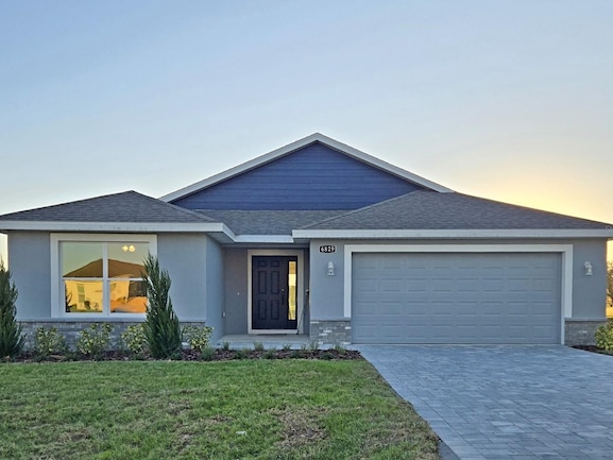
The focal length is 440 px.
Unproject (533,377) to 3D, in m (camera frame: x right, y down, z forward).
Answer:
(3.71, 2.41, 7.18)

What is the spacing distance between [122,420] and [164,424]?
21.3 inches

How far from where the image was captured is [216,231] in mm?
9735

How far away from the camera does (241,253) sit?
507 inches

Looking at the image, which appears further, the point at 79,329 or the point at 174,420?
the point at 79,329

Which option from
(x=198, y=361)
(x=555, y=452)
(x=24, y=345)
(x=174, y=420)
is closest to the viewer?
(x=555, y=452)

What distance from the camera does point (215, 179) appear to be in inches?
534

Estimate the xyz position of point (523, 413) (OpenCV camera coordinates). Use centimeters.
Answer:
(256, 217, 521)

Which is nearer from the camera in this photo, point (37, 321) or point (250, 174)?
point (37, 321)

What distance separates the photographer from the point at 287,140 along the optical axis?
15.2 meters

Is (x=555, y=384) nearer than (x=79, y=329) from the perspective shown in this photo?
Yes

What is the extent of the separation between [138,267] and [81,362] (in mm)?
2557

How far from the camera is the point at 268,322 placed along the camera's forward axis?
12.9m

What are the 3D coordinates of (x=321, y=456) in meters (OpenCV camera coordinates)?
(0.13, 1.97, 3.83)

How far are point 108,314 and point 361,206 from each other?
7.73 meters

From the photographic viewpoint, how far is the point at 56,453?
13.0 feet

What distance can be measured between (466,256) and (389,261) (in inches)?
73.6

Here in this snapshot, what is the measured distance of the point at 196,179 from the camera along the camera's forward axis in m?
17.8

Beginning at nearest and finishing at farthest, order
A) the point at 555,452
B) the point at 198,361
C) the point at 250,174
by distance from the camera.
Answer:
1. the point at 555,452
2. the point at 198,361
3. the point at 250,174

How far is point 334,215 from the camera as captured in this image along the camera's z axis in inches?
526

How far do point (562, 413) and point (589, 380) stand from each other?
228 cm

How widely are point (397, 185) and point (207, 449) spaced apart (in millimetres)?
11115

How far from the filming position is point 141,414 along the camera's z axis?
4.97m
